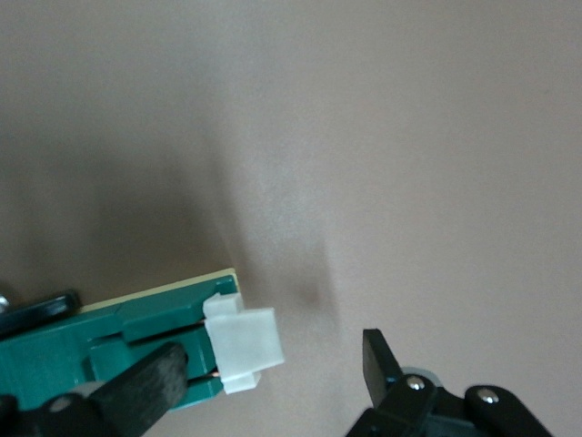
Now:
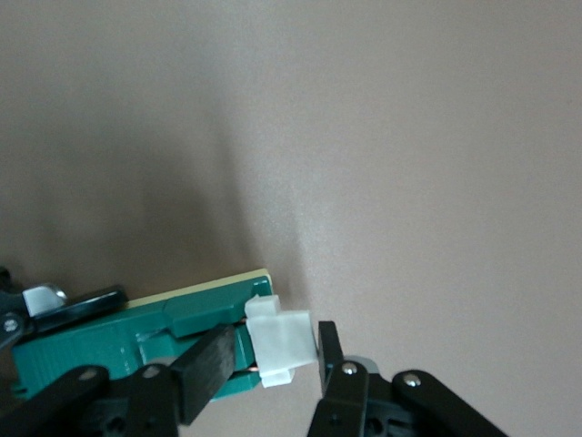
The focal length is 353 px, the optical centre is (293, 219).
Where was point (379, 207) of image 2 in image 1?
[352, 201]
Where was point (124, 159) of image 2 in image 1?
[76, 153]
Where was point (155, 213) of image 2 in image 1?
[111, 210]
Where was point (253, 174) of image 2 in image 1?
[217, 168]
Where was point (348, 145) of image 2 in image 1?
[318, 137]
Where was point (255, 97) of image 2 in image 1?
[219, 87]
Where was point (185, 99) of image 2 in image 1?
[143, 89]
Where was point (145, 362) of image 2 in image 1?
[95, 371]
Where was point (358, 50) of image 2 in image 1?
[326, 39]
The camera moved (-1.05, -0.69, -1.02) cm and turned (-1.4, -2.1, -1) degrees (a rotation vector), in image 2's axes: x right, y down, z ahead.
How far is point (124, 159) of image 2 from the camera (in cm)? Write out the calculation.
In image 1: (76, 153)
Lens distortion: small
Without the rotation = (76, 153) rotated by (1.4, 2.1, 1) degrees = (94, 142)
Disparity in x = 94 - 124 = -30 px
Pixels from centre = 94 - 293 = -199 px
Depth = (focal length × move right - pixels from centre × move ahead) / disparity = (353 × (-1.05) - (-199) × (-1.02)) / (-30) = (-370.65 - 202.98) / (-30) = -573.63 / (-30) = 19.1 cm
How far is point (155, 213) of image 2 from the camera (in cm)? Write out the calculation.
In image 1: (111, 210)
Lens distortion: small
Without the rotation = (111, 210) rotated by (1.4, 2.1, 1) degrees = (127, 199)
Disparity in x = 127 - 155 = -28 px
Pixels from centre = 127 - 293 = -166 px
Depth = (focal length × move right - pixels from centre × move ahead) / disparity = (353 × (-1.05) - (-166) × (-1.02)) / (-28) = (-370.65 - 169.32) / (-28) = -539.97 / (-28) = 19.3 cm
